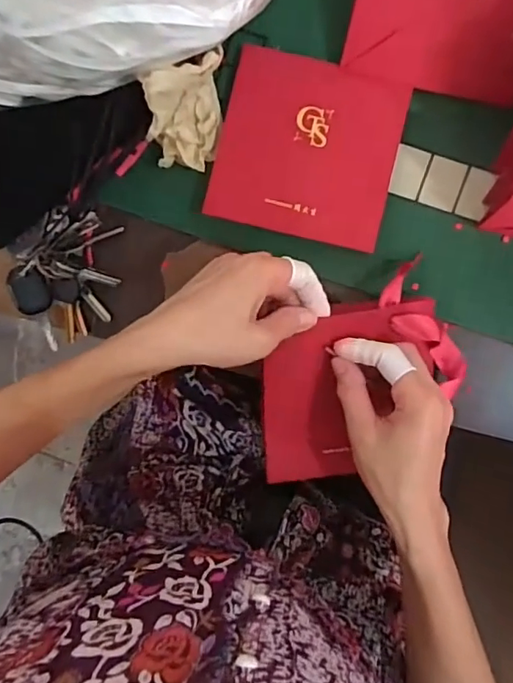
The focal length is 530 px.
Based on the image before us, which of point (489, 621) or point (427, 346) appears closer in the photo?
point (427, 346)

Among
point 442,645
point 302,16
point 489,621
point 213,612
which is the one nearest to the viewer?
point 213,612

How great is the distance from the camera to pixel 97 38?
1.075ft

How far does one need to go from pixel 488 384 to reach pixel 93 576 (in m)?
0.339

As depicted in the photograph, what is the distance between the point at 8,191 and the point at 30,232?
3.7 centimetres

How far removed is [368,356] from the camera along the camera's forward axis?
37.4 centimetres

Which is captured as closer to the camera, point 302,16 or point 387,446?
point 387,446

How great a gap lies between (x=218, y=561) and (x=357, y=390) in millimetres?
155

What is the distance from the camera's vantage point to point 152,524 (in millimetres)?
489

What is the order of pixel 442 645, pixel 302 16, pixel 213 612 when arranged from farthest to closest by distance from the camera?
pixel 302 16
pixel 442 645
pixel 213 612

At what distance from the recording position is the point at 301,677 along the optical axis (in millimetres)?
312

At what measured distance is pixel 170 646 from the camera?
0.295m

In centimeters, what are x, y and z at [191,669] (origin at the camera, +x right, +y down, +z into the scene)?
(-3.6, 18.0, 29.3)

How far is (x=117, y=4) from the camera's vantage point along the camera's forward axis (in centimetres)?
30.0

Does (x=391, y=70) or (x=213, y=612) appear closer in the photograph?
(x=213, y=612)

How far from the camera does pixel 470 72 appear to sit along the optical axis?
406 mm

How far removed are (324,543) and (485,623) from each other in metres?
0.345

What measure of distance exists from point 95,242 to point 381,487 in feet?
1.001

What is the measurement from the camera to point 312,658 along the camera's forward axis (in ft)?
1.100

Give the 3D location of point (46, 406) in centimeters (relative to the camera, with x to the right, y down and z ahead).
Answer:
(-14.0, 4.3, 35.5)

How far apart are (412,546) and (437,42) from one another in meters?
0.365

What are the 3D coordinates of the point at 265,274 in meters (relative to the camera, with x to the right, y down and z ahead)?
(0.006, -0.044, 0.347)

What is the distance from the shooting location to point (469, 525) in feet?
2.417
